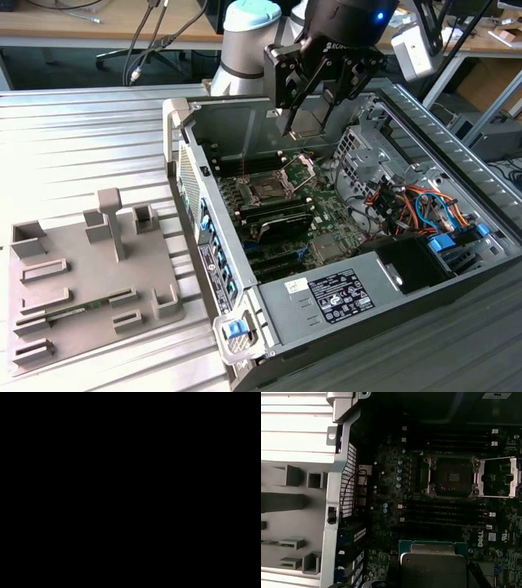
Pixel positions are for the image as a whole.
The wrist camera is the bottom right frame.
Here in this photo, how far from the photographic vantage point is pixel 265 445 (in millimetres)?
438

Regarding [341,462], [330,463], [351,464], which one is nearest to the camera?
[341,462]

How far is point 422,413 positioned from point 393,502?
0.154 meters

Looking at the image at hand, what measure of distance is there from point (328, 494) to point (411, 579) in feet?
0.487

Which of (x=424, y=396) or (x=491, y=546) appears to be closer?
(x=424, y=396)

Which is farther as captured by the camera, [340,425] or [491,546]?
[491,546]

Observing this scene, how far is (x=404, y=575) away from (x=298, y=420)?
0.392m

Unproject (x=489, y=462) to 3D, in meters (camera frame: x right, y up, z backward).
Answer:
(0.165, 0.046, -0.385)

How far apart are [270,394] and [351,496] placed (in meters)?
0.288

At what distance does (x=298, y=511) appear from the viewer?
0.424m

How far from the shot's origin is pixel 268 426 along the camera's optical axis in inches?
17.27

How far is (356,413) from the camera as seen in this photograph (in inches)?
10.75

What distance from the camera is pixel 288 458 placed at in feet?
1.411

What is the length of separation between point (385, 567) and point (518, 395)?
322 mm

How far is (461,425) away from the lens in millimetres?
387

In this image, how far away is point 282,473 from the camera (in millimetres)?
413

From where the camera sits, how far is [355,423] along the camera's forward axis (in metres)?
0.280

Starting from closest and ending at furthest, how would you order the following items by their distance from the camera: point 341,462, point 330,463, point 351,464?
point 341,462 → point 351,464 → point 330,463

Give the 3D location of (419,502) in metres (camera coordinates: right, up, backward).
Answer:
(0.047, -0.022, -0.391)

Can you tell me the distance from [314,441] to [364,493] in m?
0.148

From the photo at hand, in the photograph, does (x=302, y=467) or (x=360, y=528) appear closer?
(x=360, y=528)

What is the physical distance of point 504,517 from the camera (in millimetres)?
379

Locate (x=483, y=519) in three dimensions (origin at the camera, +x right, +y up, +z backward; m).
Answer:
(0.150, -0.049, -0.377)
